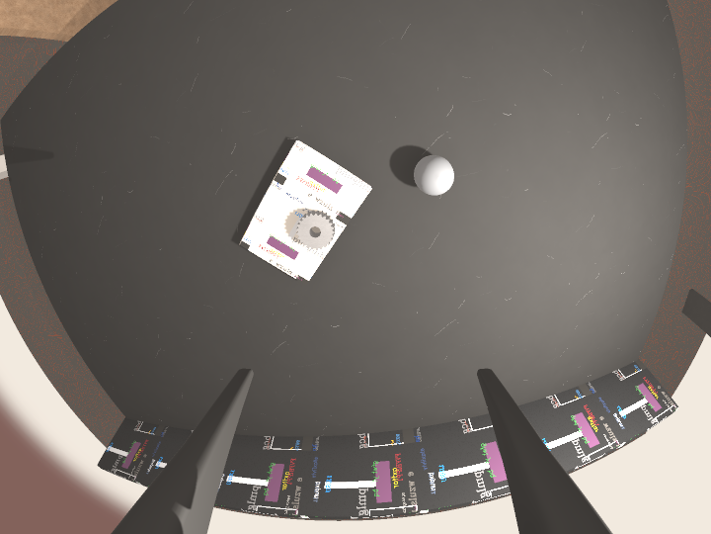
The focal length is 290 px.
From the camera's perspective on the wrist, up or down to point at point (495,132)?
Answer: Move the hand up.
How should I move, left or right, to get my gripper in line with the ball?
Answer: Easy: right.
For alignment with the gear, what lateral step should the arm take (meters)?
Answer: It's 0.075 m to the left.
Must the end effector translate rightward to align with the book?
Answer: No
How much does the wrist need to advance for the fingertips to be even with point (495,132) (meters)?
Answer: 0.345 m forward.
The gripper must shift which way to line up with point (336,178), left or right?
Answer: For point (336,178), it's left.
Left/right offset of point (495,132) with respect to the end effector (meters)?
Answer: It comes to 0.198 m to the right.
